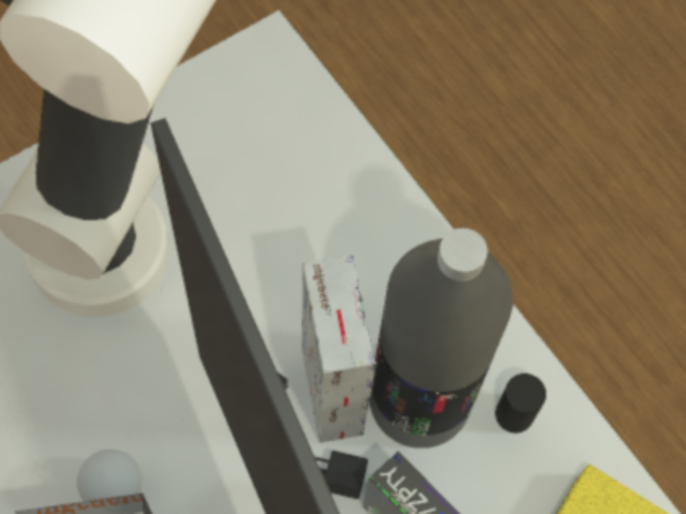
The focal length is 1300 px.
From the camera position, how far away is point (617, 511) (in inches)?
40.50

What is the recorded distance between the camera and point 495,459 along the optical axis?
1.081 meters

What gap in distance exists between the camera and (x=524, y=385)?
1045 mm

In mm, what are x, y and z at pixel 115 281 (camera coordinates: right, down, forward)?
(-189, 21, 1098)

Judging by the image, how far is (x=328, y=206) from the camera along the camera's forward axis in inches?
46.12

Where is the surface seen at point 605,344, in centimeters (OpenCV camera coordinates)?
(43.2, 14.4, 210.4)

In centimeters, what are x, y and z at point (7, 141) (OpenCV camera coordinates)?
(-55.9, -19.1, 221.7)

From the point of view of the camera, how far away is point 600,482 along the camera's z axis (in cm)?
103.8

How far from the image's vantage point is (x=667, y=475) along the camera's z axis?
201.7cm

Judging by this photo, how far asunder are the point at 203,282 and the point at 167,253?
1.480 feet

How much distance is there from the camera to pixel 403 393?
97.0cm

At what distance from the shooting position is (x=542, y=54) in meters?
2.326

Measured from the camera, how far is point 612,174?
2.233m
